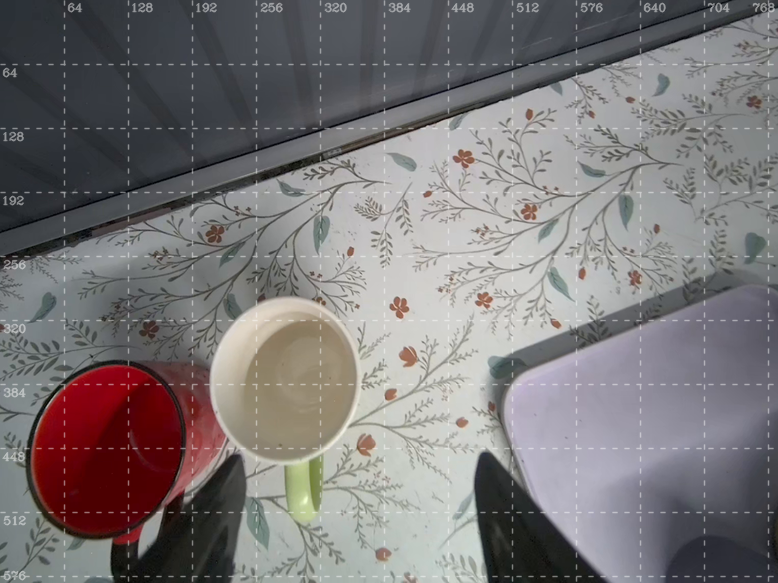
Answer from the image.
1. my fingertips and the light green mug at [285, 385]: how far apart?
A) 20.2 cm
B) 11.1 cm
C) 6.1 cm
A) 20.2 cm
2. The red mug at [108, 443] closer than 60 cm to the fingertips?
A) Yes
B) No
A) Yes
